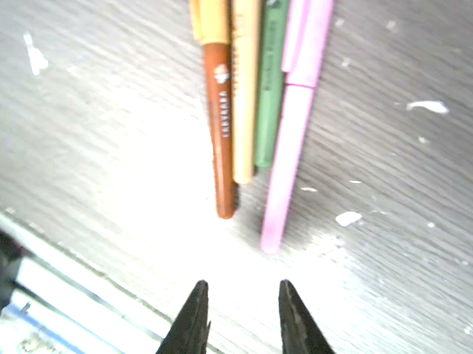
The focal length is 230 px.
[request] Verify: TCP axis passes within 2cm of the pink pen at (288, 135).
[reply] No
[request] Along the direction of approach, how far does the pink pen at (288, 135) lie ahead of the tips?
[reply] 3cm
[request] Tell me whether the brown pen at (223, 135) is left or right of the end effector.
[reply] Left
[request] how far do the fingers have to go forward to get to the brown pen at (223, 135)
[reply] 4cm
